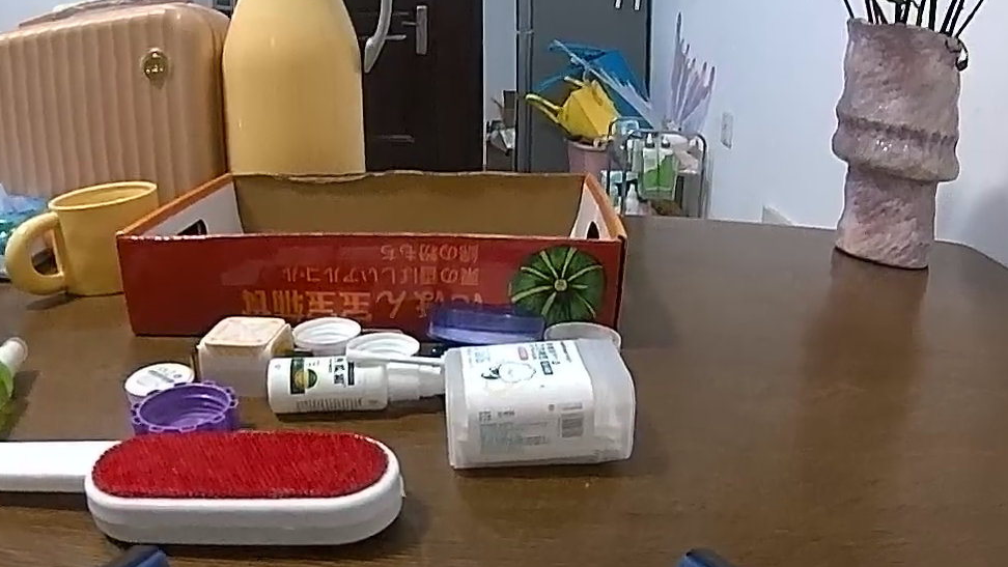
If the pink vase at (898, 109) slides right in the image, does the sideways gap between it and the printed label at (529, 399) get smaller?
no
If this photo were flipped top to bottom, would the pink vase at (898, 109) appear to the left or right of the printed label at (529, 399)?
right
